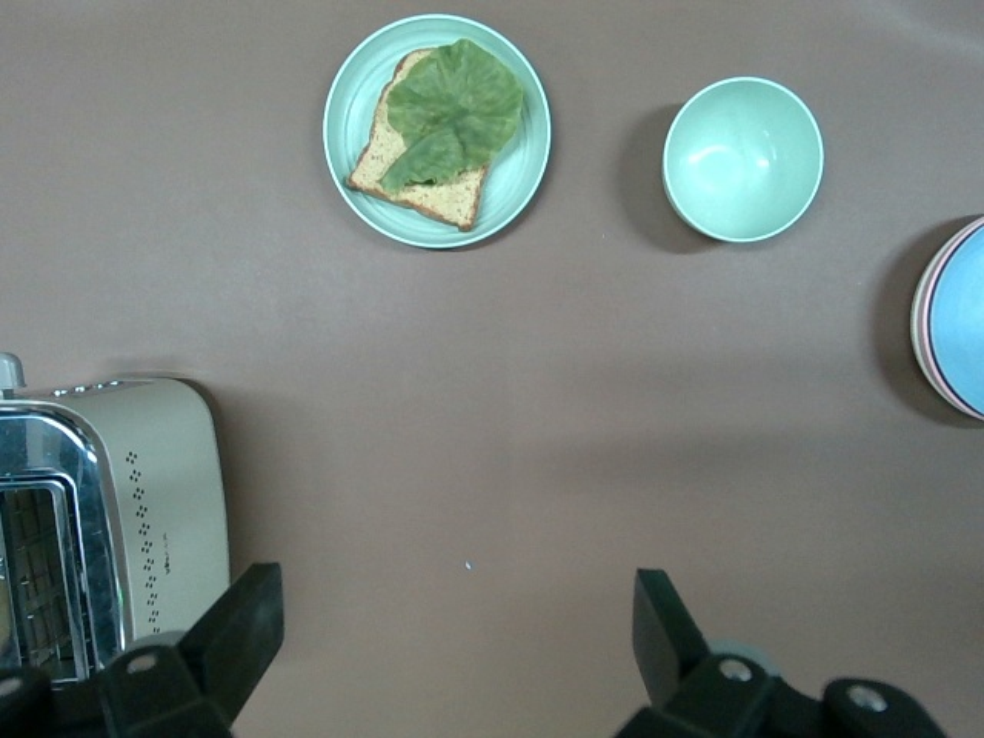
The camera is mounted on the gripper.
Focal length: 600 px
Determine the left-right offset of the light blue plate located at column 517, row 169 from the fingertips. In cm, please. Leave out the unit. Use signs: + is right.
2.8
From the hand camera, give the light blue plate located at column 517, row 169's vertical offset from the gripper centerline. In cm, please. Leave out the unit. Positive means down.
-21.4
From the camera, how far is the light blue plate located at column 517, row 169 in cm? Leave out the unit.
53.6
